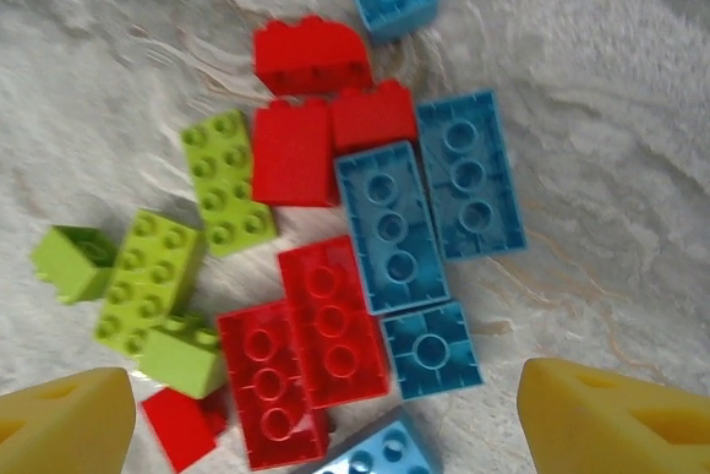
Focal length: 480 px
Prompt: If you number the objects in this photo along a horizontal line so that the light blue brick seen at 478,216 gets a smaller number than the green brick seen at 240,223, do you start counting from the left or right?
Response: Right

Prompt: To place a caption next to the light blue brick seen at 478,216 outside the gap between the light blue brick seen at 478,216 and the gripper, should it sit to the left or right of the light blue brick seen at 478,216?
Response: Right

Prompt: Would the NumPy slice img[:, :img.shape[1] // 2] include the green brick seen at 240,223?
Response: Yes

